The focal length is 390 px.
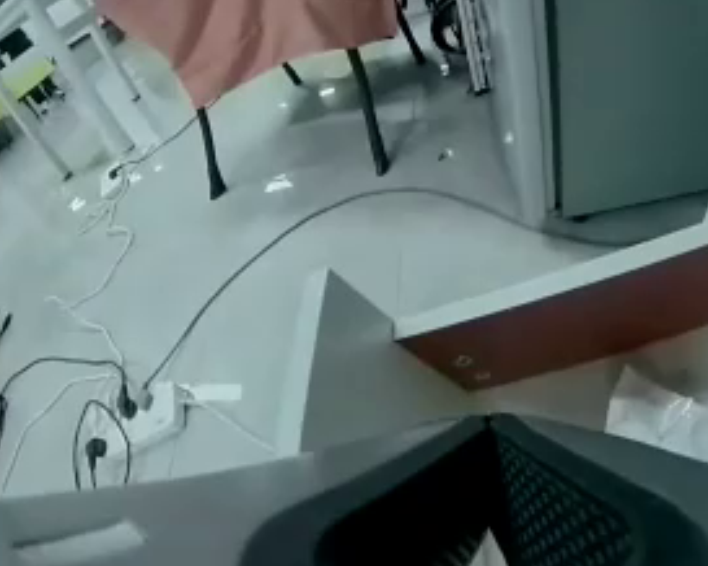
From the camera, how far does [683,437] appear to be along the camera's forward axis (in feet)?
0.54

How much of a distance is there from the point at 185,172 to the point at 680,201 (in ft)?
4.80

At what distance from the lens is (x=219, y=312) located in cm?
86.6

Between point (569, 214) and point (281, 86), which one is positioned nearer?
point (569, 214)

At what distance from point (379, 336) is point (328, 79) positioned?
145.6 centimetres

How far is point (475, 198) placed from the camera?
0.74 meters

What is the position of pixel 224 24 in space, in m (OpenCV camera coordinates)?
(-0.307, -0.514, 0.749)

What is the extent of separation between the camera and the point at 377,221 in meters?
0.82

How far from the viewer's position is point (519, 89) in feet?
1.35

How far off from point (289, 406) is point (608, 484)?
0.412 feet

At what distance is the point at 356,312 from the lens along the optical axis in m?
0.20

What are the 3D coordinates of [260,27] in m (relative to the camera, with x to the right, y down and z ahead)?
(-0.224, -0.501, 0.733)

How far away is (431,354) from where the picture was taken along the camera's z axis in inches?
8.87

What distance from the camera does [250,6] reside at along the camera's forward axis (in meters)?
0.70

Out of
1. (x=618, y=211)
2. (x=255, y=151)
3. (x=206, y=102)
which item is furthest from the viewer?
(x=255, y=151)

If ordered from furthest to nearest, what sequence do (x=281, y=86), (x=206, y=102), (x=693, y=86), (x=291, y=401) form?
(x=281, y=86), (x=206, y=102), (x=693, y=86), (x=291, y=401)

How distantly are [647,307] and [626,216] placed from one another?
0.52m

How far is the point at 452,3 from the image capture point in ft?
3.44

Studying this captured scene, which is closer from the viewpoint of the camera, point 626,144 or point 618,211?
point 626,144

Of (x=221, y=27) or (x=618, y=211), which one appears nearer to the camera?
(x=618, y=211)

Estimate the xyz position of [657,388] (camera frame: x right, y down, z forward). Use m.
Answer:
(0.174, 0.072, 0.184)

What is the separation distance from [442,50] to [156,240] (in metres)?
1.07

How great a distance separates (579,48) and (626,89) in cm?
10.1
